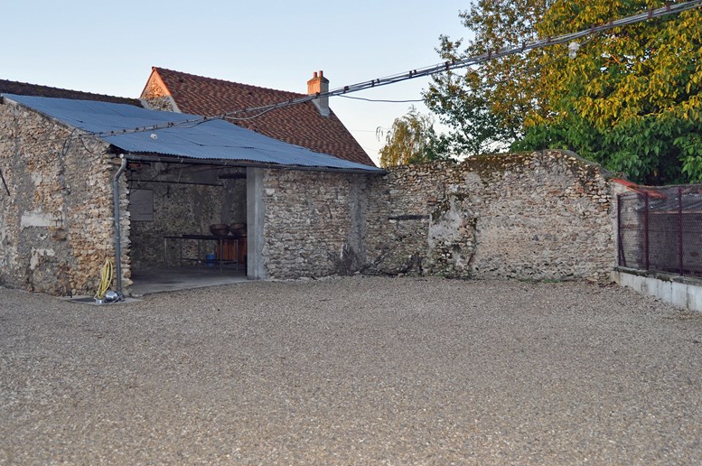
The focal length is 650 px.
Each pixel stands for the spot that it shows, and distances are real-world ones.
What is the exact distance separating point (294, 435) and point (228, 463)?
0.59 metres

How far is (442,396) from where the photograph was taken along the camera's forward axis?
5.30m

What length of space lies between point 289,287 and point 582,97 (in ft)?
29.1

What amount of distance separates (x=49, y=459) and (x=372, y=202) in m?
12.5

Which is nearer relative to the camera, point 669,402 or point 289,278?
point 669,402

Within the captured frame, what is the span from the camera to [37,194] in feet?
43.0

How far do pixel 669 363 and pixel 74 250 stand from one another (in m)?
10.3

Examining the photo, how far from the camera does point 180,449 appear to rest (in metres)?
4.10

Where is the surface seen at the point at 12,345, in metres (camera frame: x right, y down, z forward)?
(-3.96, 1.31, 7.45)

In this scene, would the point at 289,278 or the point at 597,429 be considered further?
the point at 289,278

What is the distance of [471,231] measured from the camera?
14.5 meters

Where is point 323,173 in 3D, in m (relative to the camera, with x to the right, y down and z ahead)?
(-0.64, -1.38, 15.03)

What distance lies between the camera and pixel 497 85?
2303 centimetres

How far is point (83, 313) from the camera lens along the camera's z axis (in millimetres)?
9989

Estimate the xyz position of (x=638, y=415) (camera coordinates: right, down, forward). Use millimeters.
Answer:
(2093, 1333, 4833)

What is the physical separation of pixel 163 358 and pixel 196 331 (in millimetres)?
1555

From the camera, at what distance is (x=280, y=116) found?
2107cm

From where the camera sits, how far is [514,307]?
10.4m

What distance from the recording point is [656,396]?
537 cm

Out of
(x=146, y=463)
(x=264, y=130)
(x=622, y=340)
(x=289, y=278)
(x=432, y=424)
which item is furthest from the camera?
(x=264, y=130)

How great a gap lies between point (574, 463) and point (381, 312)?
6.03m

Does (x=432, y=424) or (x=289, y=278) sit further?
(x=289, y=278)

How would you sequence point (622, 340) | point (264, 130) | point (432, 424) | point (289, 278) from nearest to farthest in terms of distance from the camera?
point (432, 424) → point (622, 340) → point (289, 278) → point (264, 130)
